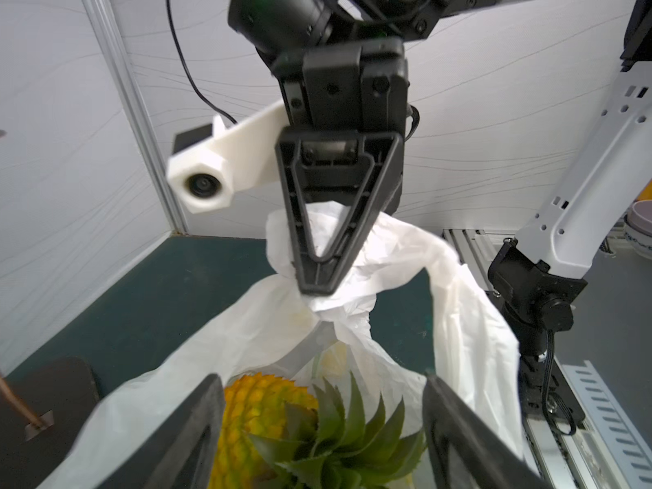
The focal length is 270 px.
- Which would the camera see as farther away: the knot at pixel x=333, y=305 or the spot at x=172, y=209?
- The spot at x=172, y=209.
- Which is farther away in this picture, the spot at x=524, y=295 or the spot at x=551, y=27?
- The spot at x=551, y=27.
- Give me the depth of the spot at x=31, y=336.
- About 463 millimetres.
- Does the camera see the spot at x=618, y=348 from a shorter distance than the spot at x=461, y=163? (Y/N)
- Y.
